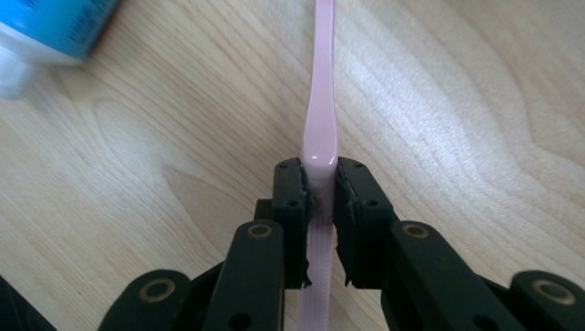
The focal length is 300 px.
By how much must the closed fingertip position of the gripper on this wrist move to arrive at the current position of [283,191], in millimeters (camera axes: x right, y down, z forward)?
(-11, 0, -33)

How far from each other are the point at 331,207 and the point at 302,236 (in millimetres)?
21

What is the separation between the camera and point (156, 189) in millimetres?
137

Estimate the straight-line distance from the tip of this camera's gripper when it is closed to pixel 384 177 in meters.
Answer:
0.036

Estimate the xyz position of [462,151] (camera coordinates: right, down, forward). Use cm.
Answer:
(7.2, -0.6, 12.6)

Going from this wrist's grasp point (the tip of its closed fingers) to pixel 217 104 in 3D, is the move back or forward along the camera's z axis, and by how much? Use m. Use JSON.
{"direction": "forward", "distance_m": 0.018}

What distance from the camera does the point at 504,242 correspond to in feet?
0.425

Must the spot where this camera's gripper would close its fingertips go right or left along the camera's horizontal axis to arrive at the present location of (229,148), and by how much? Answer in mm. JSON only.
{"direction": "left", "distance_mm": 36}

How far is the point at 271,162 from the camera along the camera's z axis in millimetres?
132

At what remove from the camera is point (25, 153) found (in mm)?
140

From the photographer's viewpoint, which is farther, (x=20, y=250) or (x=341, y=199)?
(x=20, y=250)

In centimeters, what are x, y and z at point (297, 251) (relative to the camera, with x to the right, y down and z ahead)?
(0.1, 2.2, 7.5)

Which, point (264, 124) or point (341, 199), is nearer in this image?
point (341, 199)

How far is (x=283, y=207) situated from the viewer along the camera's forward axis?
0.072 meters

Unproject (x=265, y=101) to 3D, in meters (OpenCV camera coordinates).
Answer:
(-0.011, -0.027, 0.129)

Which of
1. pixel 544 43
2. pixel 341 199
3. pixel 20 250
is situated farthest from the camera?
pixel 20 250

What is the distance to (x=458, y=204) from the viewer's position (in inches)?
5.07

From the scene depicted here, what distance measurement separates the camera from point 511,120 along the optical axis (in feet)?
0.404

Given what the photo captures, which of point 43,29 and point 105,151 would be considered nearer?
point 43,29

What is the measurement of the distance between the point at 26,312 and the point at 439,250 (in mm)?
193

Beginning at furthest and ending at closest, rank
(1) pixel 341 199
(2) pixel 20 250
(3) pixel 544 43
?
(2) pixel 20 250 > (3) pixel 544 43 > (1) pixel 341 199

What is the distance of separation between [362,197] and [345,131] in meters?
0.058

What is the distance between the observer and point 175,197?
137 millimetres

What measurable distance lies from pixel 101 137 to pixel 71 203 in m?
0.036

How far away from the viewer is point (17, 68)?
11.2 centimetres

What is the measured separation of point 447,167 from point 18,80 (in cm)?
17.5

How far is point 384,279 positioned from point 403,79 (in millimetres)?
84
